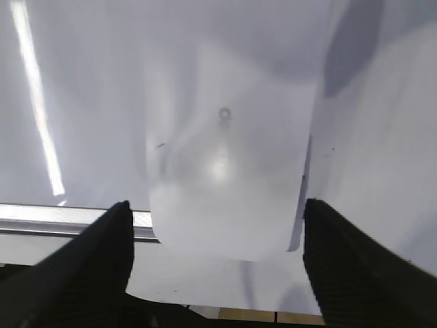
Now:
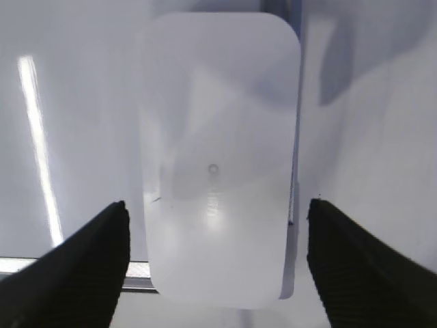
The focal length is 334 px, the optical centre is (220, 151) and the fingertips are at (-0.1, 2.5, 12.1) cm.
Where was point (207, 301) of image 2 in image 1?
[211, 252]
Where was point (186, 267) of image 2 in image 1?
[191, 220]
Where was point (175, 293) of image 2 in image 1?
[177, 244]
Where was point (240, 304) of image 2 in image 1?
[244, 256]
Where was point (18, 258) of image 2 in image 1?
[17, 204]
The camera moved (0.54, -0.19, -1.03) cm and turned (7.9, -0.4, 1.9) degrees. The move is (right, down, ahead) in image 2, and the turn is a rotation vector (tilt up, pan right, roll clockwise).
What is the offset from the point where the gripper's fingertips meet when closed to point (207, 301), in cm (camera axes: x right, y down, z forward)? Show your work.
Match in image 1: (211, 252)
Lens distortion: small
With the camera's turn undone = (211, 252) rotated by (-7.9, 0.4, -1.9) degrees = (217, 305)
Disparity in x = 217 - 207 = 10 px
Pixels from centre = 217 - 220 = -3 px
Depth = (focal length × move right - pixels from centre × move ahead) / disparity = (334 × 0.54 - (-3) × (-1.03)) / 10 = (180.36 - 3.09) / 10 = 177.27 / 10 = 17.7 cm
Right of the camera = (x - centre x) × depth / focal length = (207 - 220) × 17.7 / 334 = -0.7 cm
Down from the camera = (y - centre y) × depth / focal length = (301 - 151) × 17.7 / 334 = 7.9 cm
Offset = (right, down, depth) - fingertips = (-0.7, 7.9, 17.7) - (-0.1, 2.5, 12.1) = (-0.6, 5.4, 5.6) cm
Between the fingers? no
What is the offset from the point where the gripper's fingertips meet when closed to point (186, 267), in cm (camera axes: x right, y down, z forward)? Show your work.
Match in image 1: (191, 220)
Lens distortion: small
With the camera's turn undone = (191, 220) rotated by (-7.9, 0.4, -1.9) degrees = (195, 271)
Disparity in x = 195 - 186 = 9 px, too small to triangulate
Depth by eye ≈ 16.7 cm
Right of the camera = (x - centre x) × depth / focal length = (186 - 220) × 16.7 / 334 = -1.7 cm
Down from the camera = (y - centre y) × depth / focal length = (267 - 151) × 16.7 / 334 = 5.8 cm
Offset = (right, down, depth) - fingertips = (-1.7, 5.8, 16.7) - (-0.1, 2.5, 12.1) = (-1.6, 3.3, 4.6) cm
Between the fingers? no
